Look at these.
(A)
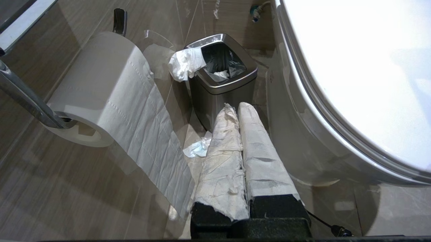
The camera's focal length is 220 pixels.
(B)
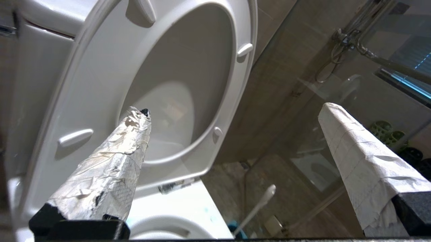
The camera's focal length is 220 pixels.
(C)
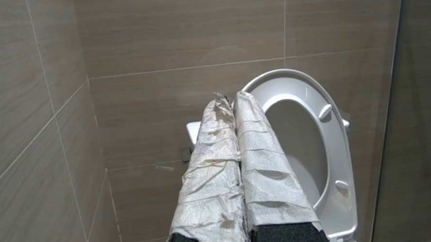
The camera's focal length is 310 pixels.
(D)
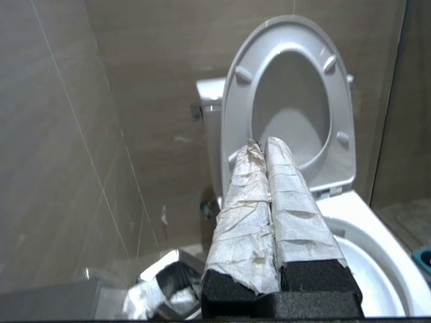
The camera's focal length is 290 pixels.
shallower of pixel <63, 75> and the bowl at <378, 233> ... pixel <63, 75>
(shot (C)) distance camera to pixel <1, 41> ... 383 millimeters
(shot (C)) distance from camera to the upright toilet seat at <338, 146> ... 768 millimeters
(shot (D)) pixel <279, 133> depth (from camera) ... 758 millimeters
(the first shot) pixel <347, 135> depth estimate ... 349 millimeters
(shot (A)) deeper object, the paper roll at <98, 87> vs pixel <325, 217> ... pixel <325, 217>
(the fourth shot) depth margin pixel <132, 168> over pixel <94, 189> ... 417 millimeters
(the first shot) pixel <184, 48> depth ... 658 millimeters
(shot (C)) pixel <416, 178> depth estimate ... 1174 millimeters
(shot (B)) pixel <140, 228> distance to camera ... 413 millimeters
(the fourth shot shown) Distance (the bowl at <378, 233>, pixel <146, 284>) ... 586 millimeters
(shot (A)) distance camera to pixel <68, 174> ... 263 millimeters
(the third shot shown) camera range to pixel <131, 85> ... 896 millimeters
